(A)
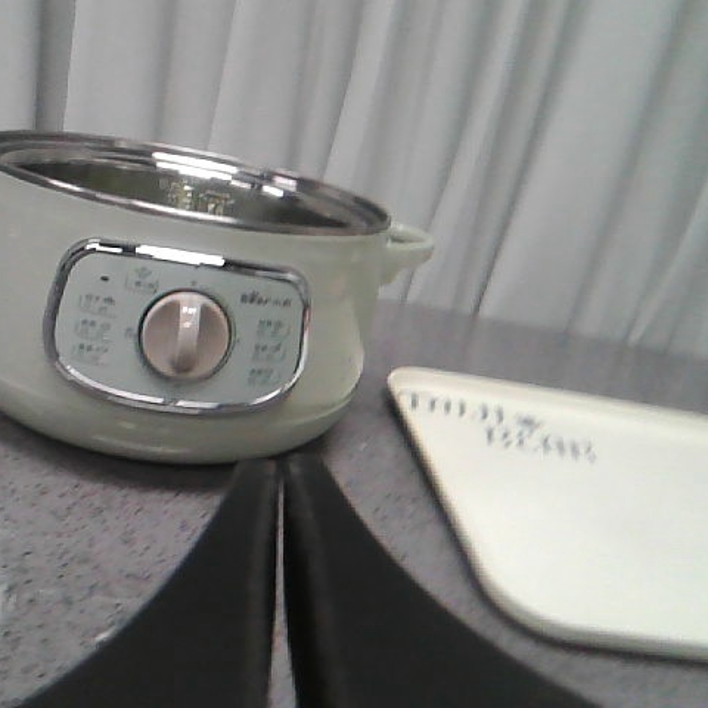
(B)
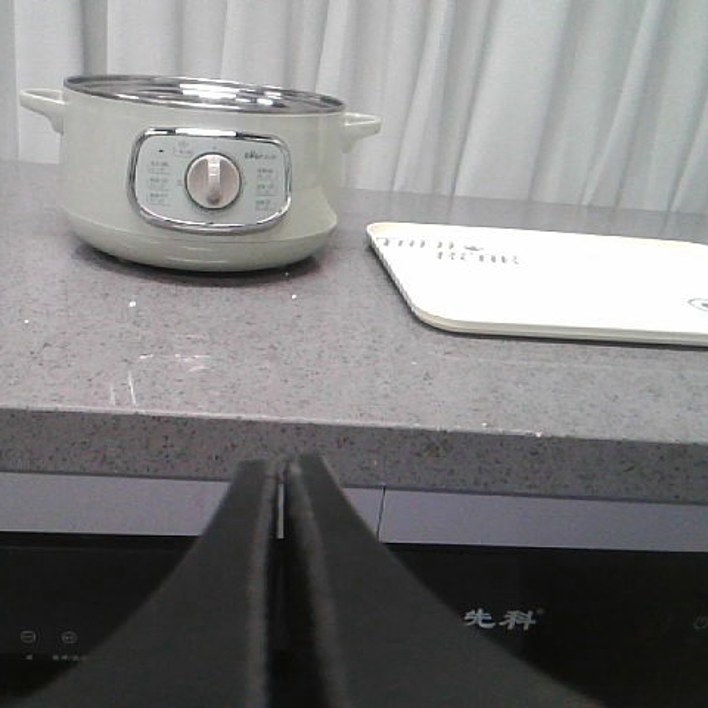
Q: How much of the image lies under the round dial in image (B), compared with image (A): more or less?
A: More
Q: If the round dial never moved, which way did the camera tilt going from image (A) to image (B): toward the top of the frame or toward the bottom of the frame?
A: Toward the bottom of the frame
